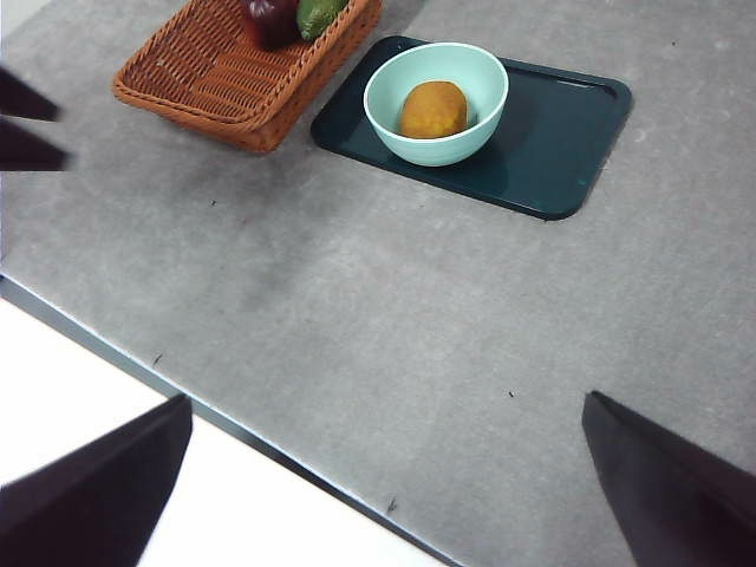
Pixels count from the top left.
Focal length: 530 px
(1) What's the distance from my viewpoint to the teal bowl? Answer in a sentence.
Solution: Its depth is about 472 mm.
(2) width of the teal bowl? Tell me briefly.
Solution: roughly 119 mm
